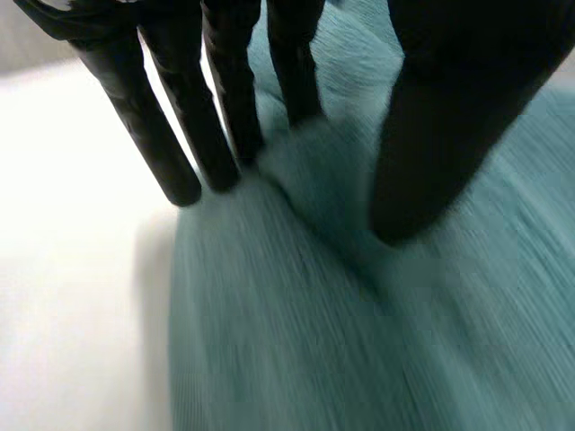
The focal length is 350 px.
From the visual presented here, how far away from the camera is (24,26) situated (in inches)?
24.55

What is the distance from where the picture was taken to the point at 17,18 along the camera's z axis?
0.61 meters

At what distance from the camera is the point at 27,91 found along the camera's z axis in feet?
1.71

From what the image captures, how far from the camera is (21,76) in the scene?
1.965 feet

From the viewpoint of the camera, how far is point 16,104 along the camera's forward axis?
0.47 m
